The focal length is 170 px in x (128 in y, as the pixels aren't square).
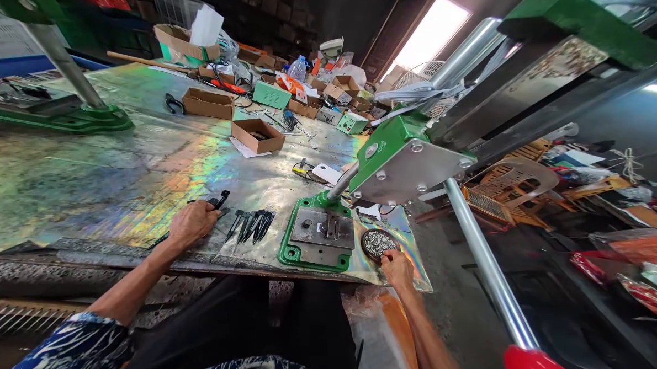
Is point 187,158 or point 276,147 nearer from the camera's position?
point 187,158

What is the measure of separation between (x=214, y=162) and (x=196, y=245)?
30.0 centimetres

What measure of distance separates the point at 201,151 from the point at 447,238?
6.417 feet

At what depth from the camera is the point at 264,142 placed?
57.2 centimetres

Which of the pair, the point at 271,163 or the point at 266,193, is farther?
the point at 271,163

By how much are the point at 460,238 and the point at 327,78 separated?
197.5 centimetres

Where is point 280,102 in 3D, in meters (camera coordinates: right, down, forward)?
(-0.233, -0.536, 0.842)

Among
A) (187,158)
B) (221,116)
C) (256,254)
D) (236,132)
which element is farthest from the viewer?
(221,116)

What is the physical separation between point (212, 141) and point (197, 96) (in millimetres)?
272

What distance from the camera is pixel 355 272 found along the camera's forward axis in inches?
16.33

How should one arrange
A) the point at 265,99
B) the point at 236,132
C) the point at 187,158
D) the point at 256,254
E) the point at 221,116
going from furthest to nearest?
the point at 265,99
the point at 221,116
the point at 236,132
the point at 187,158
the point at 256,254

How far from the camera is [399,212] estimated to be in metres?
0.639

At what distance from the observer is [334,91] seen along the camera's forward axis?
1.117 m

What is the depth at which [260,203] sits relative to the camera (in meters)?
0.453

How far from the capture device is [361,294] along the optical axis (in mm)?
628

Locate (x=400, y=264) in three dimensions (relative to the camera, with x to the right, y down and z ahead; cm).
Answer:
(15.7, 23.2, 38.4)

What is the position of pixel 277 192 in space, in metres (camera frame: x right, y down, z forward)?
(-0.148, 0.030, 0.498)

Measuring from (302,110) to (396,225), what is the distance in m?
0.820

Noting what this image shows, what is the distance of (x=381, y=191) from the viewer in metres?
0.237

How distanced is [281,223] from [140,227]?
0.889 feet

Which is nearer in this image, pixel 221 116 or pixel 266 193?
pixel 266 193

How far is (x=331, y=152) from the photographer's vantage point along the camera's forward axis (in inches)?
29.93

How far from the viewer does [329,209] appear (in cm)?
48.7
